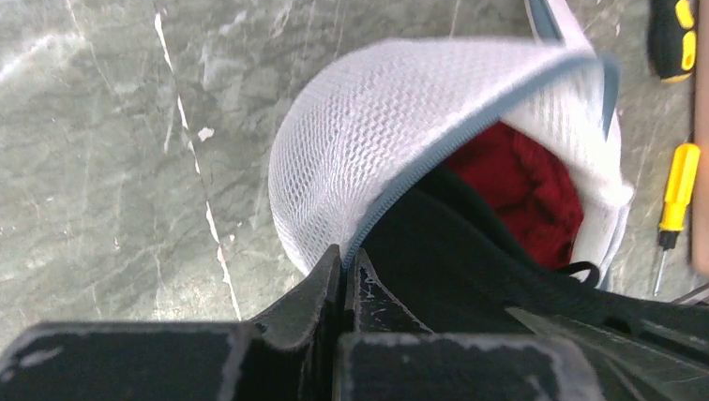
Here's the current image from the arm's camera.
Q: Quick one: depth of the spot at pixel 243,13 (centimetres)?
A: 22.1 centimetres.
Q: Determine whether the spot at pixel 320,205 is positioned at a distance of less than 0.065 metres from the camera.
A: No.
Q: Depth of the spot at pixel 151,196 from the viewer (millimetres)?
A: 218 millimetres.
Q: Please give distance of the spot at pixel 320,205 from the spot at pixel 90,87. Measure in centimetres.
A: 13.9 centimetres.
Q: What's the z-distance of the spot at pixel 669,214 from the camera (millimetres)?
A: 374 millimetres.
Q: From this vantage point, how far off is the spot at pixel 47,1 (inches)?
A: 7.5 inches.
